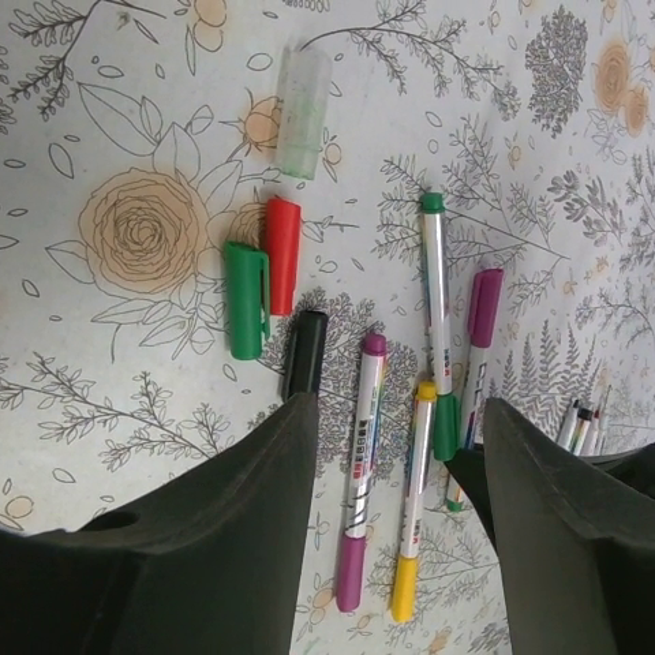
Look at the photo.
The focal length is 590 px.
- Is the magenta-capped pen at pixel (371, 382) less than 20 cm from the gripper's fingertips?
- Yes.
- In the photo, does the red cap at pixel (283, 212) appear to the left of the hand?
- Yes.
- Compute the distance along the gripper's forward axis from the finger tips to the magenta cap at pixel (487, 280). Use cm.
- Counting only the direction the gripper points, the magenta cap at pixel (487, 280) is ahead of the jaw tips by 13.3 cm.
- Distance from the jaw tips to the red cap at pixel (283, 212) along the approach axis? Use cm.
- The along-axis distance from the fingertips to the red cap at pixel (283, 212) works out to 8.2 cm.
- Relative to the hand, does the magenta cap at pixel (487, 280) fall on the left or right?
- With respect to the fingers, the magenta cap at pixel (487, 280) is located on the right.
